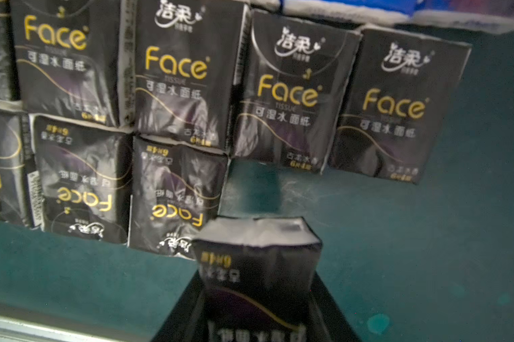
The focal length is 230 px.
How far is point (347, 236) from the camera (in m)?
0.147
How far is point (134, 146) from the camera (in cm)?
11.2
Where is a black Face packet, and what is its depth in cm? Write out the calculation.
Location: (193, 25)
Edges: (135, 58), (240, 72)
Span in pixels = sqrt((240 - 135)**2 + (72 - 58)**2) = 106 px
Real span ~ 4.6 cm
Distance = focal length * real span / span in pixels = 230 * 4.6 / 106 = 10.0 cm
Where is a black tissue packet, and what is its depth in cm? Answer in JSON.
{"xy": [82, 152], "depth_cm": 11.1}
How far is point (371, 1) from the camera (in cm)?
8.7
